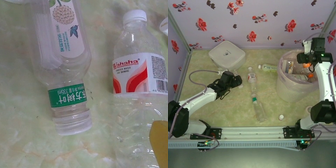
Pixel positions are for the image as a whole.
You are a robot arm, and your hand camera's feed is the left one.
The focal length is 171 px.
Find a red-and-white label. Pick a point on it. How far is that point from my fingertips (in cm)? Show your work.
Where the fingertips would meet: pixel (64, 118), depth ≈ 9.5 cm
Red-and-white label: pixel (139, 91), depth ≈ 19.6 cm
Ahead = object depth − fingertip depth = 19.6 − 9.5 = 10.1 cm
Right of the fingertips ≈ 8.7 cm
Down from the fingertips ≈ 0.1 cm
Total distance = √(ahead² + right² + down²) = √(10.1² + 8.7² + 0.1²) = 13.3 cm
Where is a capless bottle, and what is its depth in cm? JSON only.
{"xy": [60, 52], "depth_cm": 16.5}
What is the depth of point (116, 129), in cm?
23.3
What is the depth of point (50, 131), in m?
0.20
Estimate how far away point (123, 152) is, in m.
0.22
